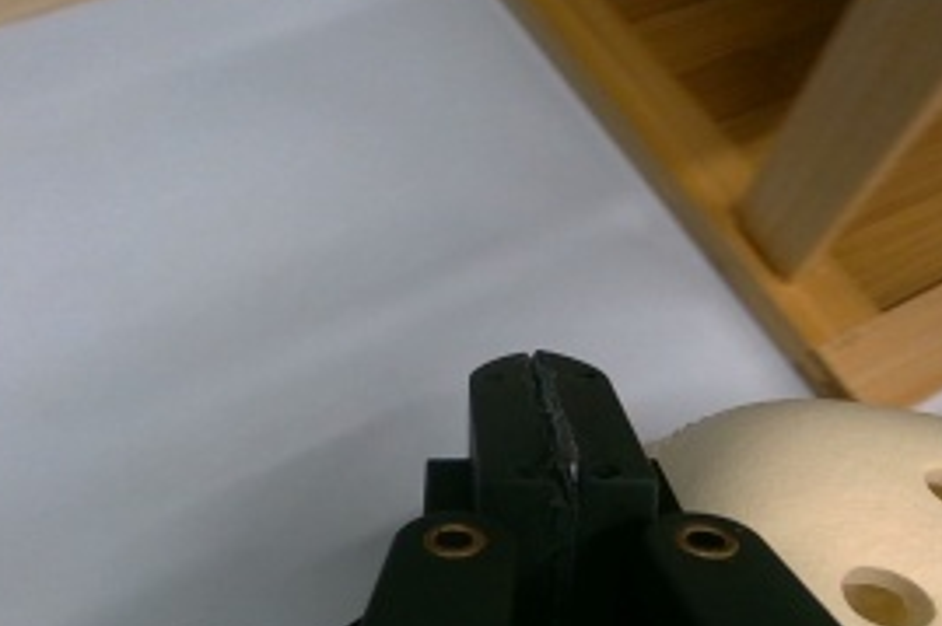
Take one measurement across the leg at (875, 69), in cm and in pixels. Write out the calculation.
Physical span ≈ 2.2 cm
Endpoints: (834, 36), (935, 118)
Span in the image = √((935 - 834)² + (118 - 36)²) = 130 px
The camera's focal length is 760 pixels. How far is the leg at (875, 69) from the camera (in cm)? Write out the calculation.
Distance from the camera = focal length · physical span / span in the image = 760 · 2.2 / 130 = 12.9 cm
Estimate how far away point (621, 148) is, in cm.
19.4
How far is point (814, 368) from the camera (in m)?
0.163
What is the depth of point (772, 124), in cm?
19.4
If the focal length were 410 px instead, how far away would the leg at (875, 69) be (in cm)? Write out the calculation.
Distance from the camera = focal length · physical span / span in the image = 410 · 2.2 / 130 = 6.9 cm
